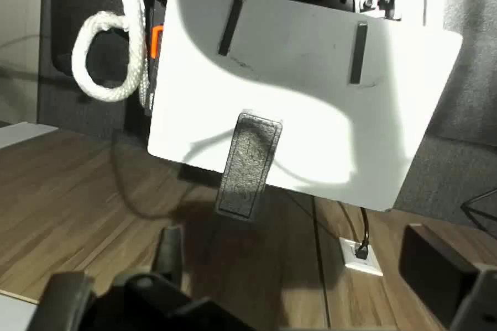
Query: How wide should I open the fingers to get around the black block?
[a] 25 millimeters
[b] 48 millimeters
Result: [b]
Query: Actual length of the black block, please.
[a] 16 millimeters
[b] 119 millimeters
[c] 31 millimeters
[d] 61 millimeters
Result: [b]
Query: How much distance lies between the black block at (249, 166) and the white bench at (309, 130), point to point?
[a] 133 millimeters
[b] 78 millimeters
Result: [b]
